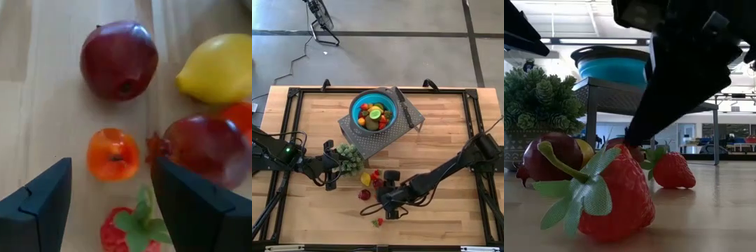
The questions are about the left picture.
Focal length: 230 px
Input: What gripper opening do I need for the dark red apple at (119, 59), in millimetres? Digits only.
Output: 45
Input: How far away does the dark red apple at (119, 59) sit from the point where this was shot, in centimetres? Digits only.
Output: 12
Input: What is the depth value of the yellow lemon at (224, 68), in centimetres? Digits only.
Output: 13
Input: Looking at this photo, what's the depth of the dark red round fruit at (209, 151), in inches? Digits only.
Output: 4
